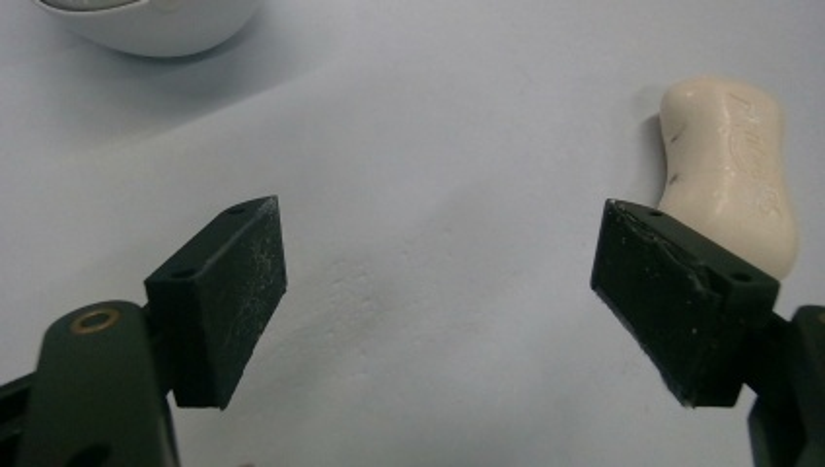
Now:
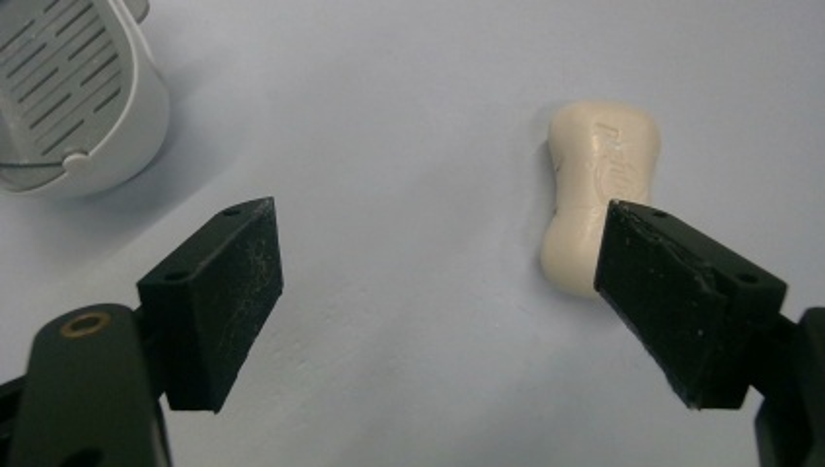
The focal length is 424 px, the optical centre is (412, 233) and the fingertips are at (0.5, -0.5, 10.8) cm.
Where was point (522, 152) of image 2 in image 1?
[624, 126]
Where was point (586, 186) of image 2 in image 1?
[719, 151]
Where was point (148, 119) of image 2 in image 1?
out of view
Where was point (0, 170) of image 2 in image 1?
out of view
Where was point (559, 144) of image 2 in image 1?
[679, 113]
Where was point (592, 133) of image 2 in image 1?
[723, 102]
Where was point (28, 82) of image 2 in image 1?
out of view
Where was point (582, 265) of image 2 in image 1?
[719, 227]
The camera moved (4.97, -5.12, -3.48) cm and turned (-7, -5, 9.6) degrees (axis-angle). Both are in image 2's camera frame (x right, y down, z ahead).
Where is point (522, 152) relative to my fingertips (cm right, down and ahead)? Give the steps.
In image 1: (624, 126)
Lens distortion: small
Without the rotation = (624, 126) rotated by (7, 5, -9.6) degrees = (656, 21)
Shift in x = 656 - 522 = 134 px
Pixels from centre = 656 - 412 = 244 px
Depth = (focal length * move right - pixels from centre * move ahead) / shift = (424 * 4.97 - 244 * (-3.48)) / 134 = (2107.28 - (-849.12)) / 134 = 2956.4 / 134 = 22.1 cm
Right of the camera = (x - centre x) * depth / focal length = (522 - 412) * 22.1 / 424 = 5.7 cm
Down from the camera = (y - centre y) * depth / focal length = (152 - 233) * 22.1 / 424 = -4.2 cm
From the fingertips = (right, down, depth) - fingertips = (5.7, -4.2, 22.1) - (0.5, -0.5, 10.8) = (5.2, -3.7, 11.3) cm
Between the fingers? no
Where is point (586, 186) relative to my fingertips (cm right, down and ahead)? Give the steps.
In image 1: (719, 151)
Lens distortion: small
Without the rotation = (719, 151) rotated by (7, 5, -9.6) degrees = (769, 28)
Shift in x = 769 - 586 = 183 px
Pixels from centre = 769 - 412 = 357 px
Depth = (focal length * move right - pixels from centre * move ahead) / shift = (424 * 4.97 - 357 * (-3.48)) / 183 = (2107.28 - (-1242.36)) / 183 = 3349.64 / 183 = 18.3 cm
Right of the camera = (x - centre x) * depth / focal length = (586 - 412) * 18.3 / 424 = 7.5 cm
Down from the camera = (y - centre y) * depth / focal length = (186 - 233) * 18.3 / 424 = -2.0 cm
From the fingertips = (right, down, depth) - fingertips = (7.5, -2.0, 18.3) - (0.5, -0.5, 10.8) = (7.0, -1.5, 7.5) cm
Between the fingers? no
